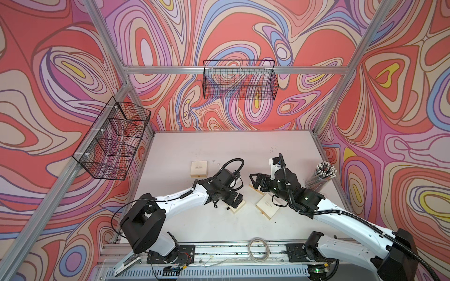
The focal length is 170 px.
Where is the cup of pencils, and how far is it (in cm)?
(323, 172), 80.6 cm
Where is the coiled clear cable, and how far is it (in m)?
(264, 242), 0.762 m
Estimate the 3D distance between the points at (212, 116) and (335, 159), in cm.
82.4
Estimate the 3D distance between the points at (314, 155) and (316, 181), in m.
0.302
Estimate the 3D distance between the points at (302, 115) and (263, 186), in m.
0.725
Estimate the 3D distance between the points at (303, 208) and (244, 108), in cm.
74.7
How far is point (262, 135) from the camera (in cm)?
120.9
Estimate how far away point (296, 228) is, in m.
0.823
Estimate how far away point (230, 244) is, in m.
0.779
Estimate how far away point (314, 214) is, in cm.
52.6
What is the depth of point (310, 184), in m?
0.915
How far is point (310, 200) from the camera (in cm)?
55.0
